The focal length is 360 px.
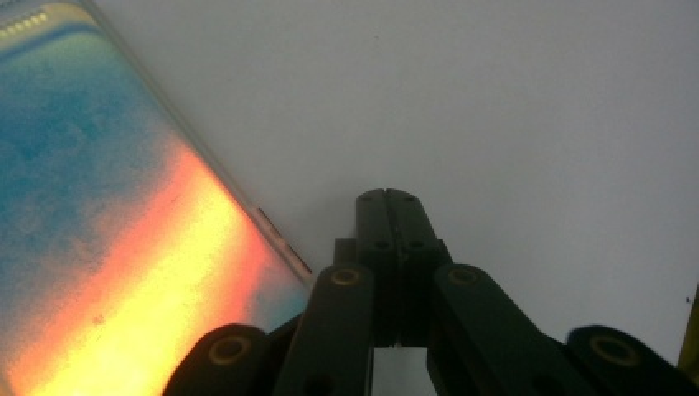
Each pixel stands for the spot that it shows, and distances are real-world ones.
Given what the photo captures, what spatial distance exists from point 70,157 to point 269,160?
0.182ft

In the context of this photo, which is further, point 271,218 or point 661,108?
point 661,108

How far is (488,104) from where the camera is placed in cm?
14.0

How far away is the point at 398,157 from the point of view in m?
0.12

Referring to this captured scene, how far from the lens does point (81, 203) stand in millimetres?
99

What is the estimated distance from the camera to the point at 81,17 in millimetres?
112

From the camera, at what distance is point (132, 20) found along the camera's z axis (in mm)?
116

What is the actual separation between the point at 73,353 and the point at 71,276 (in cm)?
2.0

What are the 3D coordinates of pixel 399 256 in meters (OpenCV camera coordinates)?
(0.011, 0.013, 0.076)

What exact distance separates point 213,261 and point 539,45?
0.512 ft

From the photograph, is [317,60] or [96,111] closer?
[96,111]

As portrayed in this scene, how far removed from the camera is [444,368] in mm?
67

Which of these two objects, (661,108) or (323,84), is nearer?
(323,84)

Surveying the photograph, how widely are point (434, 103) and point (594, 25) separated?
9.7 centimetres

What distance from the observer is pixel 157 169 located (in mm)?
105

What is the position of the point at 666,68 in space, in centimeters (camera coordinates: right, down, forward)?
(15.0, -6.1, 16.7)

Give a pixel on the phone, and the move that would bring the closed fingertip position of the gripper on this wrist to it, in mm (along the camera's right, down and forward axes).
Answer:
(107,223), offset (-78, 1, -13)

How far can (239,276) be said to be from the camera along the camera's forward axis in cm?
10.5
